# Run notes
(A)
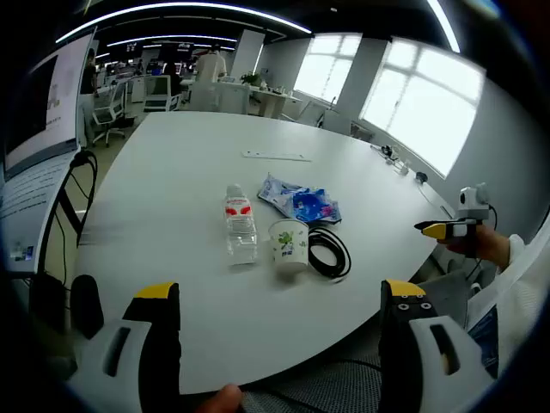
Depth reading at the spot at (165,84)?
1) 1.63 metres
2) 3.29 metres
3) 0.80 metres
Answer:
1)
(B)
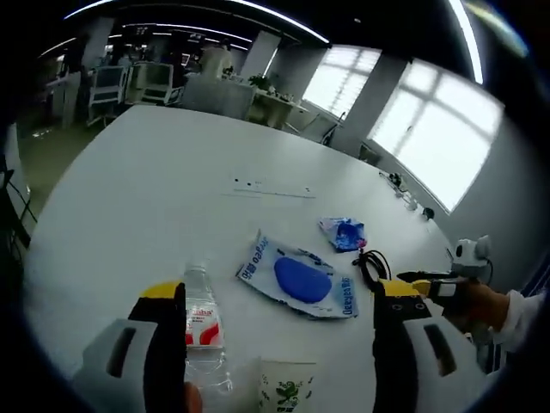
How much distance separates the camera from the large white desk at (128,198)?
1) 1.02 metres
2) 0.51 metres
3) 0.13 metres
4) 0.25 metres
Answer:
4)
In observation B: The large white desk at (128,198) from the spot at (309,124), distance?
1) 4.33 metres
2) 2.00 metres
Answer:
2)
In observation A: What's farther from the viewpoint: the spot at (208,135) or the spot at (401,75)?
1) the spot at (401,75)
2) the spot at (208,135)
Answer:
1)
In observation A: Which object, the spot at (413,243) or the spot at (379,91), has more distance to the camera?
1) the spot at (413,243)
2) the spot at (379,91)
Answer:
2)
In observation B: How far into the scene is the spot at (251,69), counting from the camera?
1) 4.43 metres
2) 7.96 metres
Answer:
1)
